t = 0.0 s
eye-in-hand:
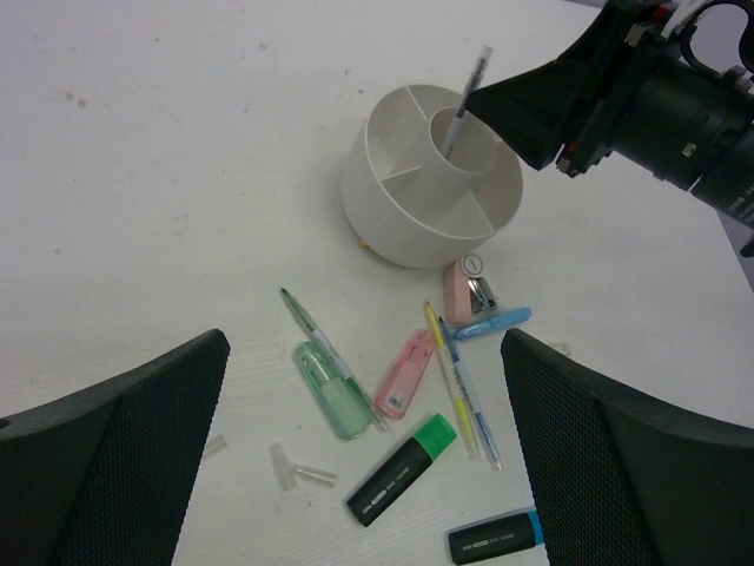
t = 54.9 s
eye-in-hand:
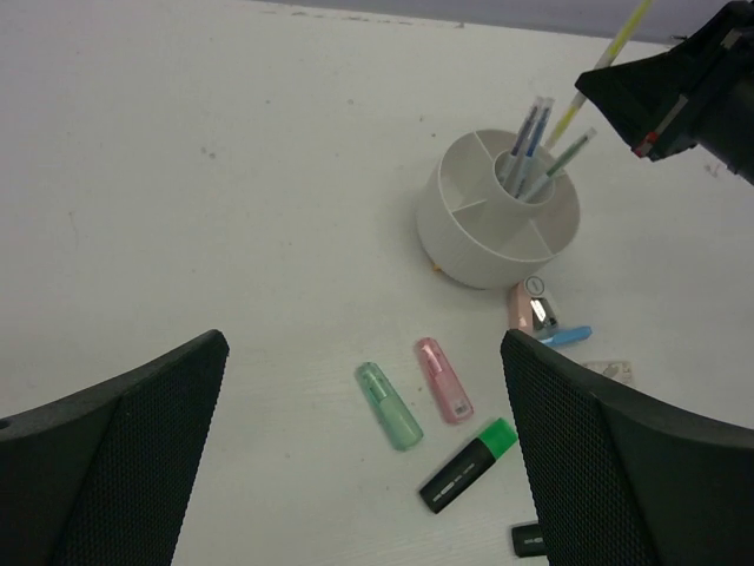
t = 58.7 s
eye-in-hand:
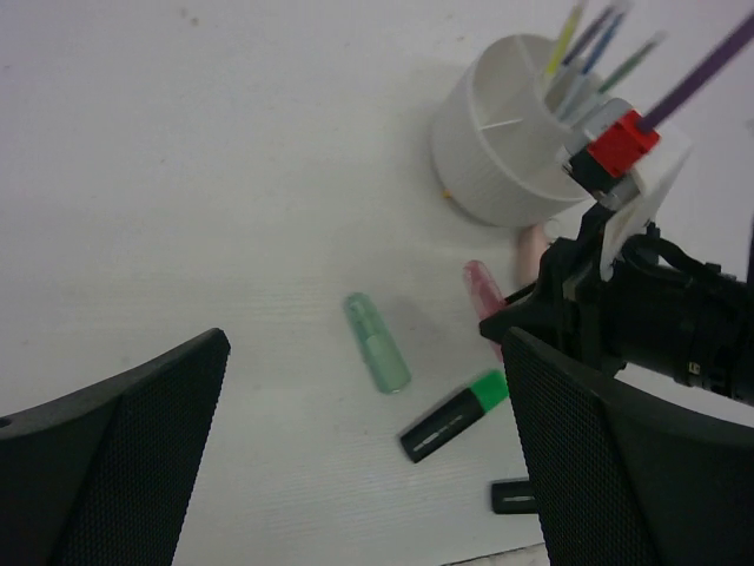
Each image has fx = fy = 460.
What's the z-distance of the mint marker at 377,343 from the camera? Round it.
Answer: I'd say 37cm.
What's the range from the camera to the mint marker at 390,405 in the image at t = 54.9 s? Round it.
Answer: Looks like 42cm.
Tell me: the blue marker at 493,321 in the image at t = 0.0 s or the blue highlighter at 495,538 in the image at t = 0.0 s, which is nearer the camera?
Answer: Looks like the blue highlighter.
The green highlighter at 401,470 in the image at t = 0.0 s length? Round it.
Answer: About 11cm, I think.
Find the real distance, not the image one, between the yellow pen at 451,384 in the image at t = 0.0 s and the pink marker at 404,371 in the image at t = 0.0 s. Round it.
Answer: 5cm or so.
